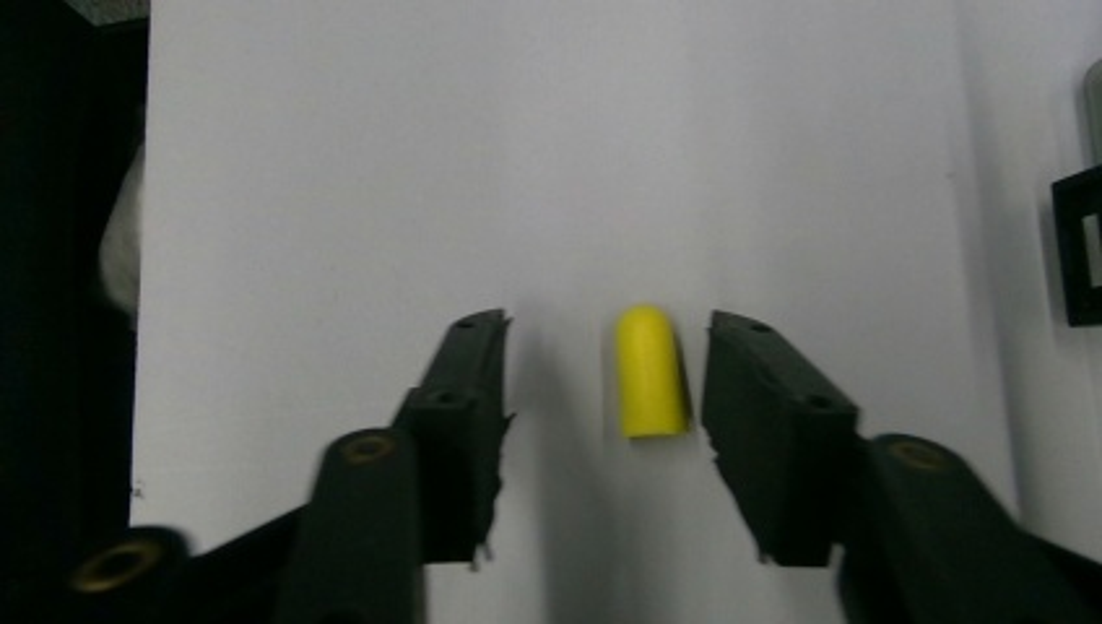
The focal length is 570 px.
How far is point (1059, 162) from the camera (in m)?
0.111
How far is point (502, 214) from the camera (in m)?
0.120
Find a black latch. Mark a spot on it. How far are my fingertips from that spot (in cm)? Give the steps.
Where the fingertips would meet: at (594, 344), depth ≈ 11.2 cm
Black latch: at (1077, 245), depth ≈ 9.9 cm
Ahead = object depth − fingertip depth = 9.9 − 11.2 = -1.3 cm
Right of the fingertips ≈ 8.4 cm
Down from the fingertips ≈ -1.8 cm
Straight-line distance = √(ahead² + right² + down²) = √((-1.3)² + 8.4² + (-1.8)²) = 8.7 cm
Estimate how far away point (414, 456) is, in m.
0.063
